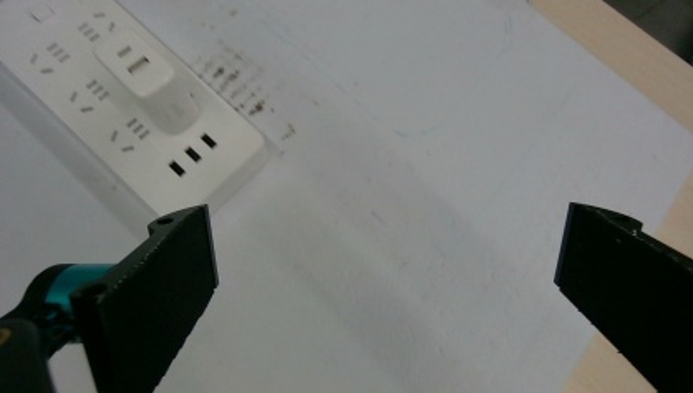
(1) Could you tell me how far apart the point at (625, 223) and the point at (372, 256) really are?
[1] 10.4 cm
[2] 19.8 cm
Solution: 2
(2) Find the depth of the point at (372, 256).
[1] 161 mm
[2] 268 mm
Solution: 2
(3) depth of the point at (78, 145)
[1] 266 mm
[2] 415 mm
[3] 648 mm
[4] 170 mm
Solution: 1
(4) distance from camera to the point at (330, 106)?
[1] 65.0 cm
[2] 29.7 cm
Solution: 2
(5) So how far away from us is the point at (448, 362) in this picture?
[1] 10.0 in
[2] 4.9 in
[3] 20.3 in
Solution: 1
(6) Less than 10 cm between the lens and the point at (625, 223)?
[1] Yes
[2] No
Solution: 1
